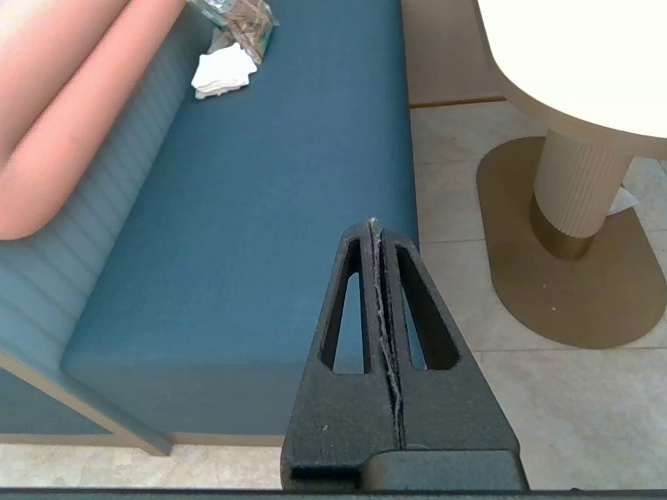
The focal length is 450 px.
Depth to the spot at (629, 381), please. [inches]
36.3 in
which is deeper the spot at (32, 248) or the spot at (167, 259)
The spot at (167, 259)
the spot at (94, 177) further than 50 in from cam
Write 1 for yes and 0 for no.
0
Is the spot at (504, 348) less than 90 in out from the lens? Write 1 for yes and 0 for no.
1
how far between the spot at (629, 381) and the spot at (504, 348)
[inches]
9.7 in
